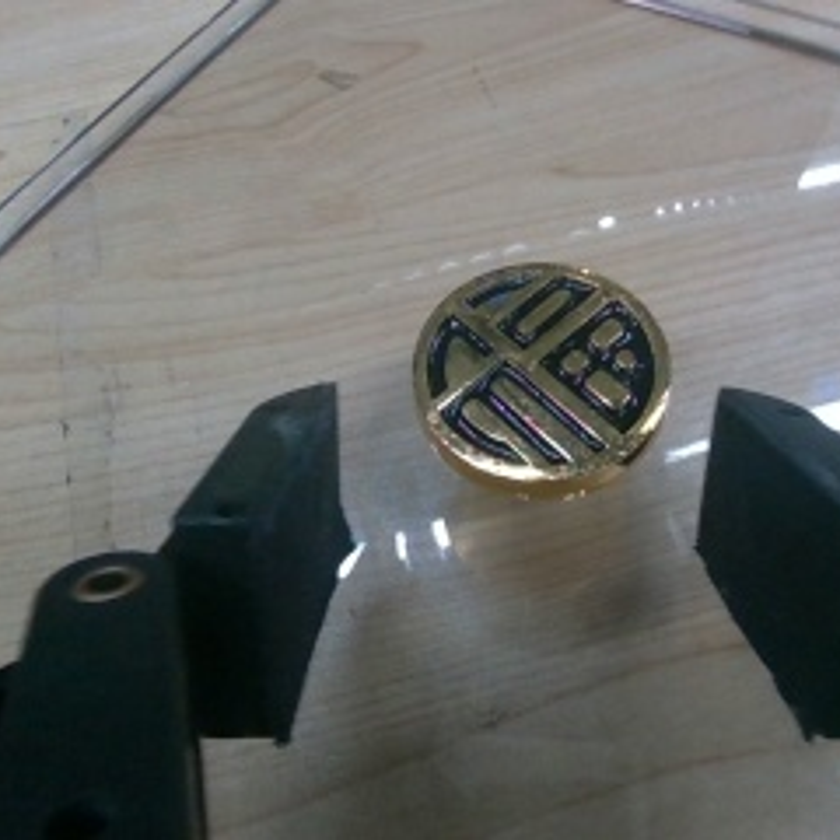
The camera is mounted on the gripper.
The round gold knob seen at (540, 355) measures 3.2 cm across.
